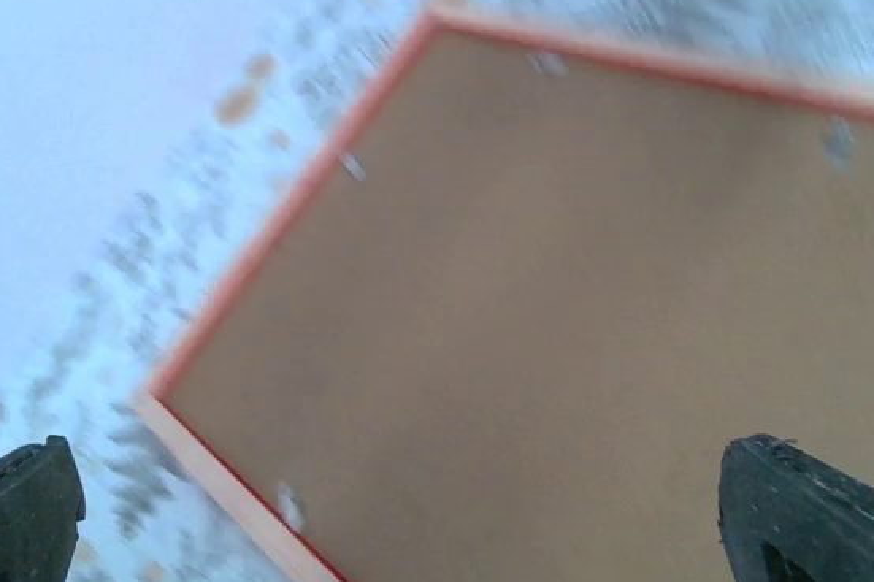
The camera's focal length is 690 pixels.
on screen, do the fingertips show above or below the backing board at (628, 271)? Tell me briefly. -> The fingertips appear below the backing board at (628, 271) in the image.
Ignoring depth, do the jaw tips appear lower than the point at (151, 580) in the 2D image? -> No.
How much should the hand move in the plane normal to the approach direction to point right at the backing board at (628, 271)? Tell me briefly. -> Move 11.7 cm right and 9.0 cm down.
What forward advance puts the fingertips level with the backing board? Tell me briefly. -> Still 22.8 cm.
